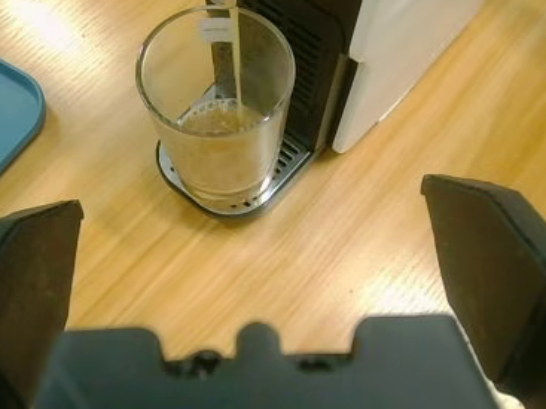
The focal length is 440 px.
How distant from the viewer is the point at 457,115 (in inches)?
13.11

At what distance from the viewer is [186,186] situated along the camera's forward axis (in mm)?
259

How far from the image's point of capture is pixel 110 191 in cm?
29.2

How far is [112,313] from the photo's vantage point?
0.848 ft

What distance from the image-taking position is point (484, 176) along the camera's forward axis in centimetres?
31.4

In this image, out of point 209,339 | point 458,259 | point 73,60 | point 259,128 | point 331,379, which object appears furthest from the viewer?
point 73,60

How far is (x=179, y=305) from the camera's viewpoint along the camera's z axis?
0.263 meters

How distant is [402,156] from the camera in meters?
0.316

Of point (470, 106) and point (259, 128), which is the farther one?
point (470, 106)

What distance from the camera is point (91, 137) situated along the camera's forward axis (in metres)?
0.308

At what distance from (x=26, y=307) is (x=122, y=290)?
7.36 inches

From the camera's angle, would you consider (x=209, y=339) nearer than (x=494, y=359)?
No

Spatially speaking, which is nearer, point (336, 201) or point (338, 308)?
point (338, 308)

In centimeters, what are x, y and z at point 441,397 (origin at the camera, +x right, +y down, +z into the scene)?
(1.9, 2.2, 4.9)

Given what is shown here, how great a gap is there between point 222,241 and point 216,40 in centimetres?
12.0

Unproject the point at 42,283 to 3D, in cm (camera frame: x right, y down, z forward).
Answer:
(-5.1, 1.7, 9.3)

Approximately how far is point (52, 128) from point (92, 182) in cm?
5.4

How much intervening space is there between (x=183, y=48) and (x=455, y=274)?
175 millimetres

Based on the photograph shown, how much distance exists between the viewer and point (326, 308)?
268mm

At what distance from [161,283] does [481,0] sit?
1.013 ft

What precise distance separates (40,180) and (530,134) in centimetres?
34.4

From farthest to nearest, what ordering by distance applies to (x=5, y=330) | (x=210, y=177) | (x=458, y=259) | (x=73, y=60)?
1. (x=73, y=60)
2. (x=210, y=177)
3. (x=458, y=259)
4. (x=5, y=330)

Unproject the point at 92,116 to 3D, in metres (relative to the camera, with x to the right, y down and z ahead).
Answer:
(-0.129, -0.063, 0.315)
